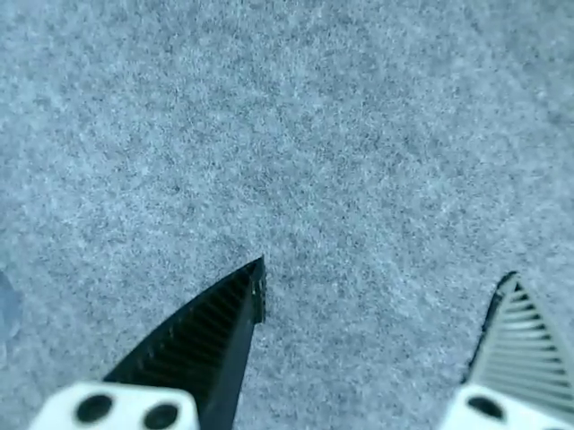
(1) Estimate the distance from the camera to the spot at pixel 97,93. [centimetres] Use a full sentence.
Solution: The distance between the camera and the spot at pixel 97,93 comes out to 16.2 cm.
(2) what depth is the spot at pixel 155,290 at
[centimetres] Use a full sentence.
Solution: The range from the camera to the spot at pixel 155,290 is 16.5 cm.
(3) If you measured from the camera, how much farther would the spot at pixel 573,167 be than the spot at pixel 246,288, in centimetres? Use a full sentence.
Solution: The offset in depth of the spot at pixel 573,167 relative to the spot at pixel 246,288 is 3.4 cm.
